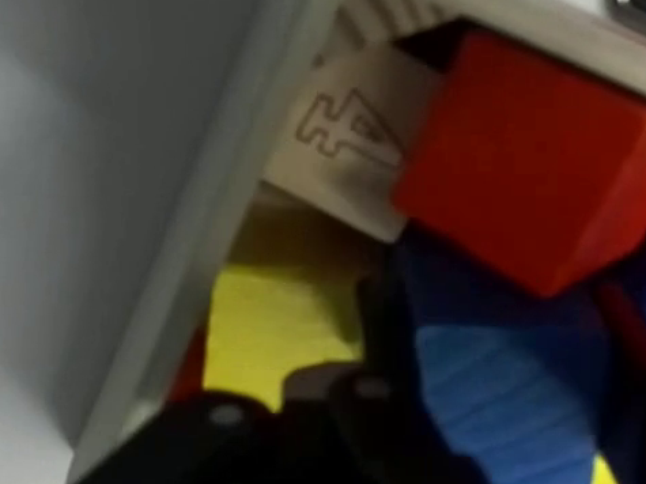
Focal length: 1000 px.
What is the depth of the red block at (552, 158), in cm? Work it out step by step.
Actual span ≈ 3.1 cm
Opposite edges: (499, 275), (591, 75)
Span in the image = √((591 - 499)² + (275 - 75)²) = 220 px
Depth = focal length · actual span / span in the image = 1000 · 3.1 / 220 = 14.1 cm
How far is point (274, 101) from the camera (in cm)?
13.8
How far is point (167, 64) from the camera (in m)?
0.192
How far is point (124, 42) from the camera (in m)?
0.189
